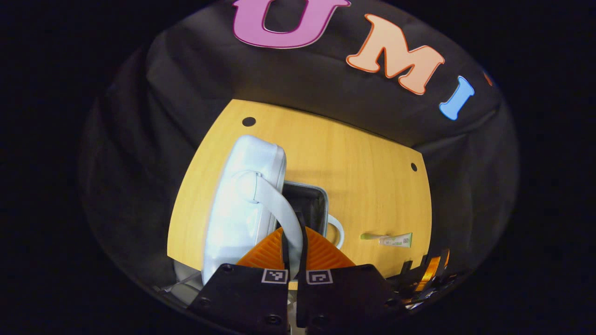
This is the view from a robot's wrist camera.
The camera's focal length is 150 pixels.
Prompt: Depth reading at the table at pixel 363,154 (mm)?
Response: 569

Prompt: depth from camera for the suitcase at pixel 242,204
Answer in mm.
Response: 136

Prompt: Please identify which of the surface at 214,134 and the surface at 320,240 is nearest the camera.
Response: surface at 320,240

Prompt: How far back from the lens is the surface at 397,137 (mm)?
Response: 624

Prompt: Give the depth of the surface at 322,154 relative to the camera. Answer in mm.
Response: 525

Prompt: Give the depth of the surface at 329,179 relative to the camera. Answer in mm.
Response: 486

